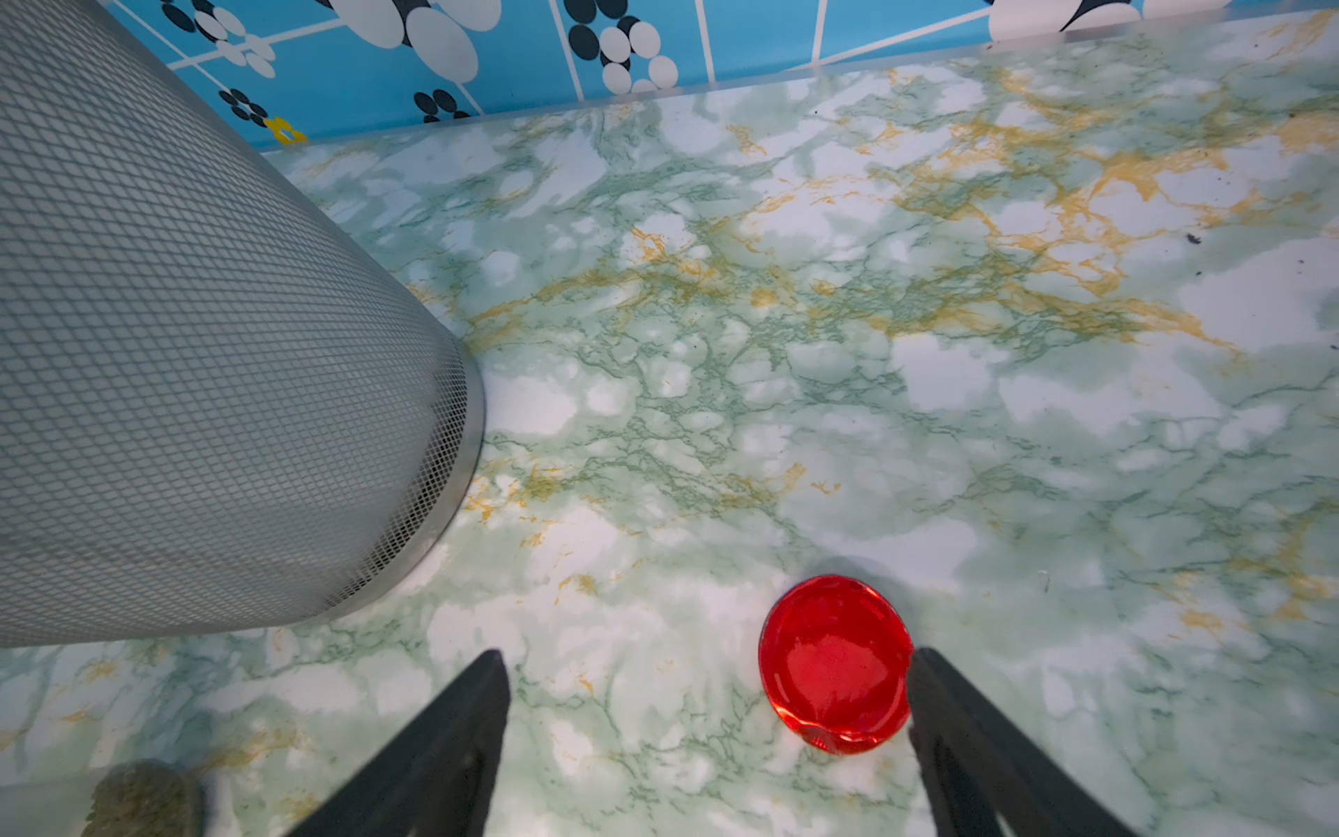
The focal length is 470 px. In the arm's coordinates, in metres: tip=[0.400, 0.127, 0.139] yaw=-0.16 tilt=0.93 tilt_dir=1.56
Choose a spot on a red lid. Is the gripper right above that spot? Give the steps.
Red lid: at (835, 664)
Spot straight below the gripper: (752, 663)
Gap right in the picture ≈ 0.034 m
Gap up in the picture ≈ 0.000 m
Picture right, in the arm's axes = (cos(yaw), sin(yaw)) = (cos(-0.16), sin(-0.16)) = (0.987, -0.159)
Picture up, in the arm's axes = (-sin(yaw), cos(yaw)) = (0.159, 0.987)
Move = gap right · picture right + gap up · picture up = 0.034 · (0.987, -0.159) + 0.000 · (0.159, 0.987) = (0.034, -0.005) m
New position = tip + move = (0.400, 0.127) + (0.034, -0.005) = (0.434, 0.122) m
Distance to move = √(0.034² + (-0.005)²) = 0.034 m
Lined up (within 0.02 m)? 0.034 ≥ 0.02, so no
